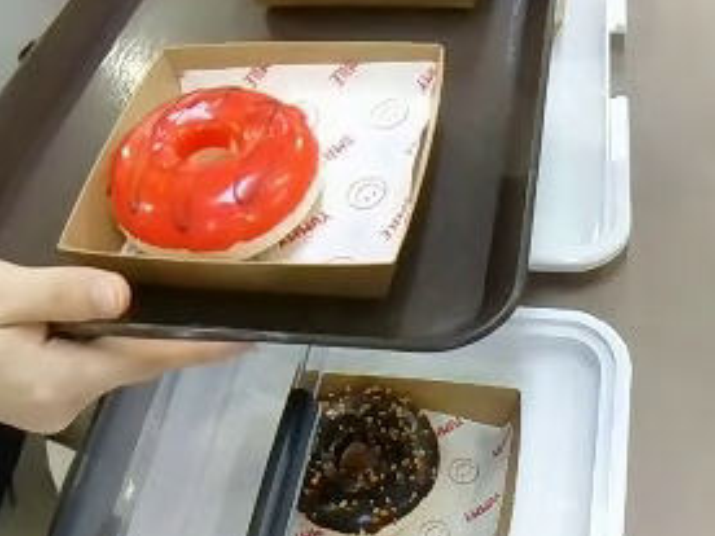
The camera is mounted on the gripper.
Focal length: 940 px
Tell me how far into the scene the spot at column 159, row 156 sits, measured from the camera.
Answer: 38.4cm
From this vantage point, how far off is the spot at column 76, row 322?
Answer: 36.8cm
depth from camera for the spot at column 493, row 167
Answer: 41.5cm
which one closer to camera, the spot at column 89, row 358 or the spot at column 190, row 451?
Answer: the spot at column 89, row 358
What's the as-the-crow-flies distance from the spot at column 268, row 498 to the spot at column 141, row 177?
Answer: 14.0cm
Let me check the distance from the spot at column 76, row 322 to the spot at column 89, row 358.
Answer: 1.5cm
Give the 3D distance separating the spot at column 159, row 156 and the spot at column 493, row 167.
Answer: 14.6cm
